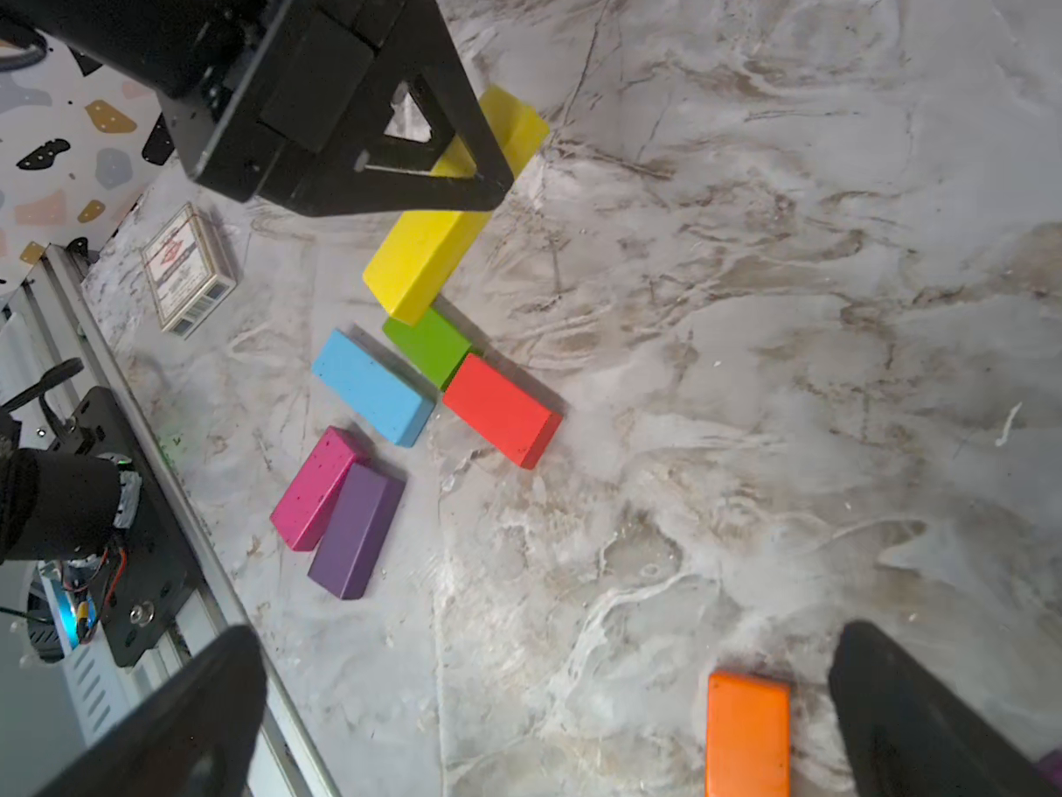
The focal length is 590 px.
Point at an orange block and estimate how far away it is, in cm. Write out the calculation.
Pixel: (747, 751)
Edges: (706, 759), (788, 759)
Apparent size = 788 - 706 = 82 px
Actual size ≈ 2.9 cm
Depth = focal length × actual size / apparent size = 590 × 2.9 / 82 = 20.9 cm
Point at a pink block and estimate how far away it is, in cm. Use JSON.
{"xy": [310, 495], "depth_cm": 33.0}
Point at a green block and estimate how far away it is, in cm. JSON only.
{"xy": [444, 342], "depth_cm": 32.6}
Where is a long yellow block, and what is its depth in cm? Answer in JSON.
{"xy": [426, 244], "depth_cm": 22.0}
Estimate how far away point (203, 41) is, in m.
0.140
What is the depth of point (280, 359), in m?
0.397
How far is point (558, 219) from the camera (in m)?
0.339
